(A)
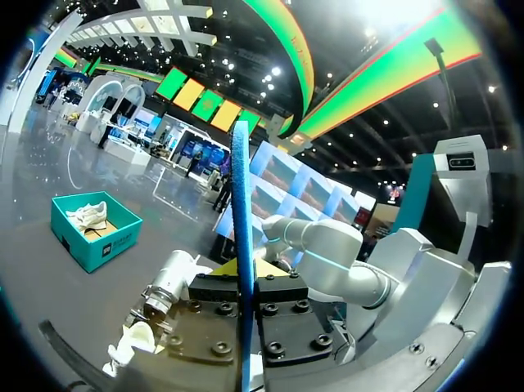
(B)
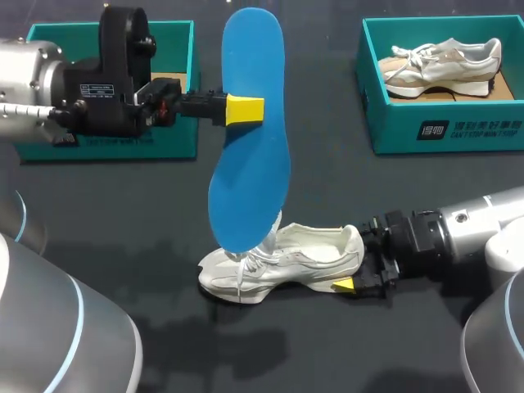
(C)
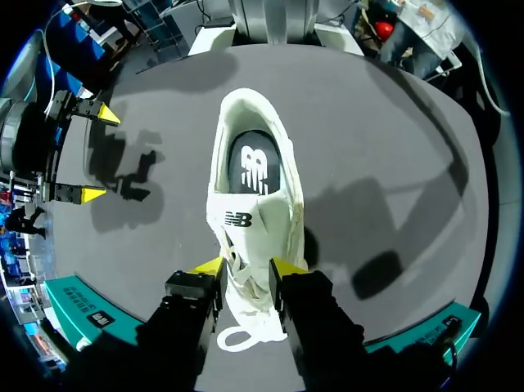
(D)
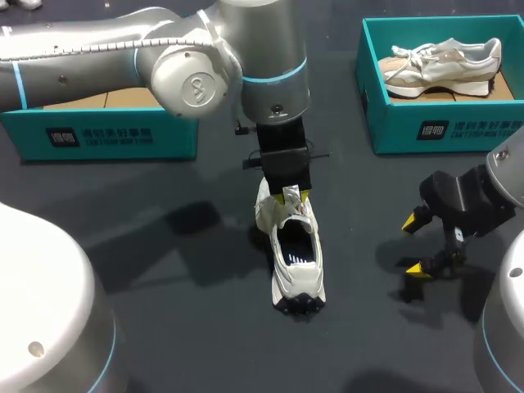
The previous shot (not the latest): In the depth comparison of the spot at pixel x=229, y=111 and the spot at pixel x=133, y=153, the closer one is the spot at pixel x=229, y=111.
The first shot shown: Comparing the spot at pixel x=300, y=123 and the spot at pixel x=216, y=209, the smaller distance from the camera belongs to the spot at pixel x=216, y=209.
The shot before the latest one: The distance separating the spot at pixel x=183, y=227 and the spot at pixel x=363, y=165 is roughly 1 foot.
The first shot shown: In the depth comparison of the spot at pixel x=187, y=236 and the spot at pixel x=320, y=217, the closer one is the spot at pixel x=320, y=217.
